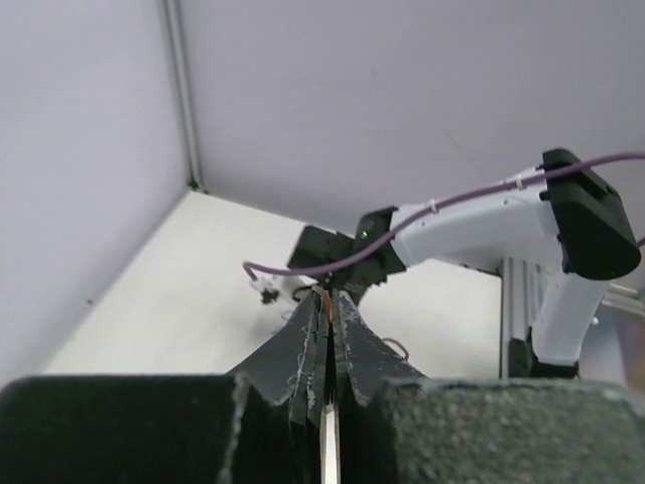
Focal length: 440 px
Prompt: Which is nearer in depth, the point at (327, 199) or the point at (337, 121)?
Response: The point at (337, 121).

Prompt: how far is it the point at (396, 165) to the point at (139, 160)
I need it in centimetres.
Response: About 47.8 cm.

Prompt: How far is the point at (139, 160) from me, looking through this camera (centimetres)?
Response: About 79.8 cm.

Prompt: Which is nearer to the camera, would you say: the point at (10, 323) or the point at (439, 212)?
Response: The point at (439, 212).

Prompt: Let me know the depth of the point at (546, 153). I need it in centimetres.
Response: About 44.1 cm.

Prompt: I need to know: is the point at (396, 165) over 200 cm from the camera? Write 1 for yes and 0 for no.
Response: 0

